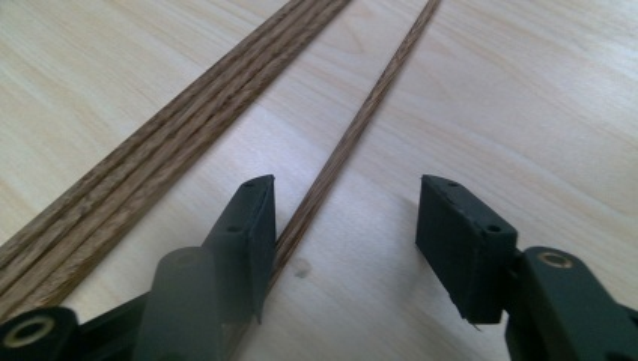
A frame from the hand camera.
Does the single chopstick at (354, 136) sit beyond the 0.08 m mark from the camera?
yes
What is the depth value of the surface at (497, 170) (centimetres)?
Depth: 11.9 cm.
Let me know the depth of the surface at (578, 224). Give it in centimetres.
About 11.1 cm.
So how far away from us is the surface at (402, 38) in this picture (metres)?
About 0.145 m from the camera.
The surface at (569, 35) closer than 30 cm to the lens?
yes
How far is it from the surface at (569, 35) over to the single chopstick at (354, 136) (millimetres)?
110 mm
